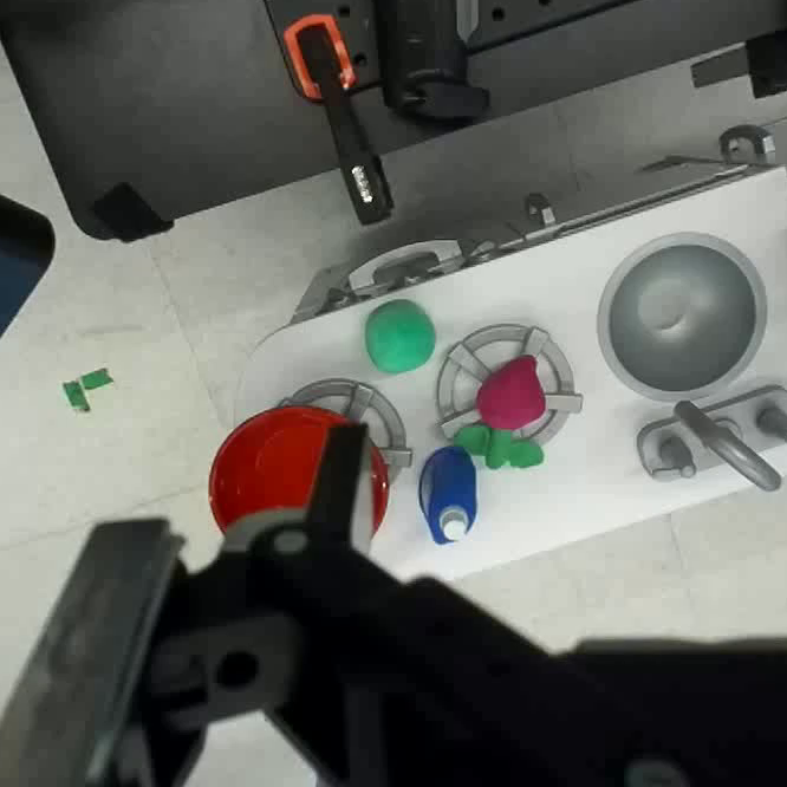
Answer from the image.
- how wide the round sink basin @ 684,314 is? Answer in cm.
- Looks like 17 cm.
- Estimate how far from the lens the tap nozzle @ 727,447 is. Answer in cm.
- About 75 cm.
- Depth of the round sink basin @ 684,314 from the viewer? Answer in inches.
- I'd say 35 in.
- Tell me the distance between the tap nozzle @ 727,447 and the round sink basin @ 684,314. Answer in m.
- It's about 0.18 m.
